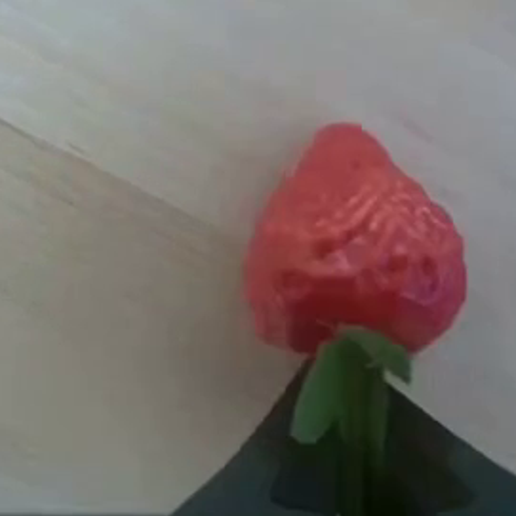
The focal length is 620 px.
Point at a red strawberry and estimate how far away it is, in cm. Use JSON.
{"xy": [355, 252], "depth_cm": 8.4}
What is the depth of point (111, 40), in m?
0.090
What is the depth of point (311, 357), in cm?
9.6
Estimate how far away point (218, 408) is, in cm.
10.3
